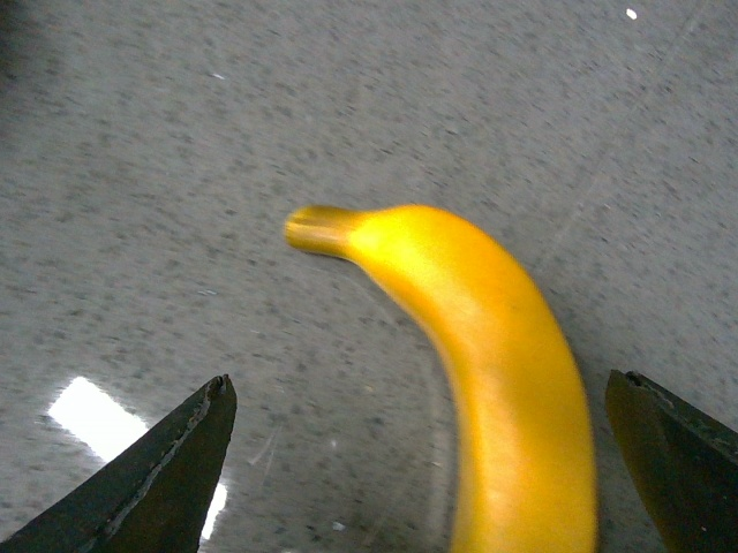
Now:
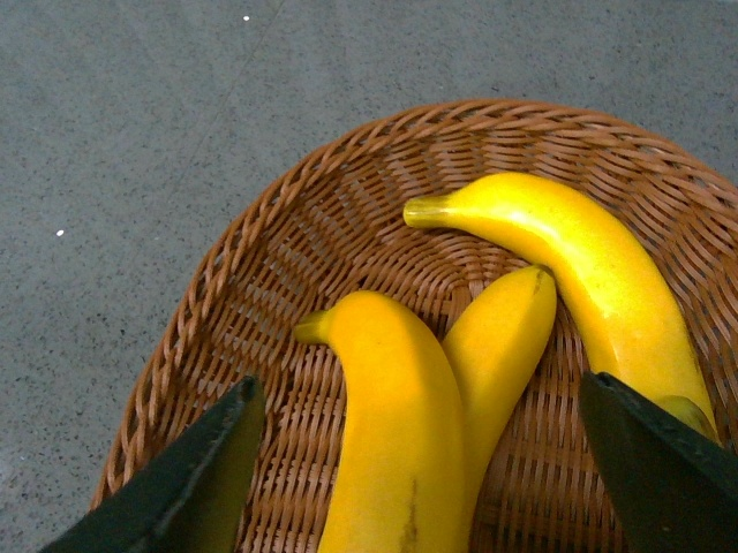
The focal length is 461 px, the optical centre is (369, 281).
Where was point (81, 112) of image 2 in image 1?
[314, 75]
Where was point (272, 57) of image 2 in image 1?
[689, 116]
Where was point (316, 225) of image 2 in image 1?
out of view
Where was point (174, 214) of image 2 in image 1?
hidden
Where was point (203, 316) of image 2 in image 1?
out of view
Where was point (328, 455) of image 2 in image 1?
out of view
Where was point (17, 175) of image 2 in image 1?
[178, 171]
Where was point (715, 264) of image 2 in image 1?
out of view
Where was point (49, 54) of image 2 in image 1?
out of view
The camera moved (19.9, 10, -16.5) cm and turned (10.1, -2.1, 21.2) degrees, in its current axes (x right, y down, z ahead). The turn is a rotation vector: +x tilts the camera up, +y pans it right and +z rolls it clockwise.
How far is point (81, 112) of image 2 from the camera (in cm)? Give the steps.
Match in image 1: (314, 75)
Lens distortion: small
Corrected for the turn = (314, 75) rotated by (-10.1, 2.1, -21.2) degrees = (281, 194)
Parallax in x = 281 - 81 = 200 px
Pixels from centre = 281 - 369 = -88 px
Depth = (focal length × move right - pixels from centre × move ahead) / parallax = (461 × 19.9 - (-88) × (-16.5)) / 200 = (9173.9 - 1452) / 200 = 7721.9 / 200 = 38.6 cm
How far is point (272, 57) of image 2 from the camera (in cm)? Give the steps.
Match in image 1: (689, 116)
Lens distortion: small
Corrected for the turn = (689, 116) rotated by (-10.1, 2.1, -21.2) degrees = (628, 98)
Parallax in x = 628 - 272 = 356 px
Pixels from centre = 628 - 369 = 259 px
Depth = (focal length × move right - pixels from centre × move ahead) / parallax = (461 × 19.9 - 259 × (-16.5)) / 356 = (9173.9 - (-4273.5)) / 356 = 13447.4 / 356 = 37.8 cm
